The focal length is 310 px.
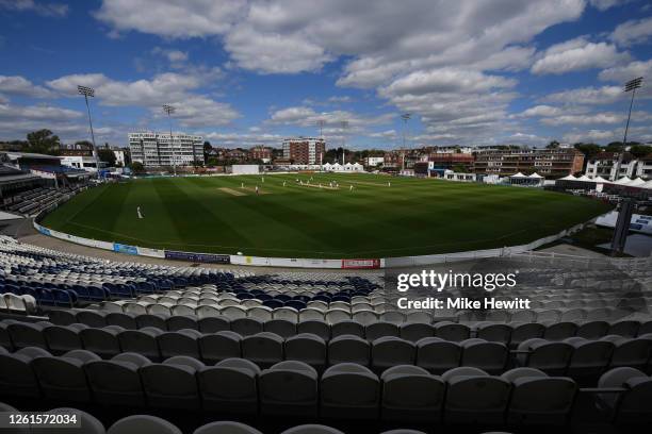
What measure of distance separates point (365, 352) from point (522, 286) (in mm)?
11159

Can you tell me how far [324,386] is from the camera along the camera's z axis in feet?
11.9

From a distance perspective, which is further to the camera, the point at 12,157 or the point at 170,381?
the point at 12,157

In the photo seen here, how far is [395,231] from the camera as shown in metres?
28.5

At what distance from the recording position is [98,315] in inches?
253

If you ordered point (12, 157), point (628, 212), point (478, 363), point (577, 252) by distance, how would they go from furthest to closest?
1. point (12, 157)
2. point (577, 252)
3. point (628, 212)
4. point (478, 363)

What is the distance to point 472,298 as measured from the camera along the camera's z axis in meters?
10.9

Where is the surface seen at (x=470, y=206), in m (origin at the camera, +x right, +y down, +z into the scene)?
(18.71, -1.31, 40.50)

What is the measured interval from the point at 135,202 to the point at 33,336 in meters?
44.5

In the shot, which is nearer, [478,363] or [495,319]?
[478,363]

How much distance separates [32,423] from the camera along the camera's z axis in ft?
8.27

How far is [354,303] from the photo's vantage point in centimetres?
877

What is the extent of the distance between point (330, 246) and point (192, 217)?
17934mm

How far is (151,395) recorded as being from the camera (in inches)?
150

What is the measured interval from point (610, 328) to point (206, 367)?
7.21 metres

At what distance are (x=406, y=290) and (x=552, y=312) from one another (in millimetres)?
7321

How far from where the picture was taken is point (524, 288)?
12344 millimetres

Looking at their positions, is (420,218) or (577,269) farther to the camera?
(420,218)

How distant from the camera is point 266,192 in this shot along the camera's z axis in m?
54.5

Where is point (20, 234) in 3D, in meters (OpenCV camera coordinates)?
(-29.69, 1.71, 30.39)

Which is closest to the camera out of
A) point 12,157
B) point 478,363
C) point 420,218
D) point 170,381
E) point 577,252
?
point 170,381

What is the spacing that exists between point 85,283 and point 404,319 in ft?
35.9

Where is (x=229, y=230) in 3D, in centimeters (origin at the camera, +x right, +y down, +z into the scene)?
(-889, 123, 2881)
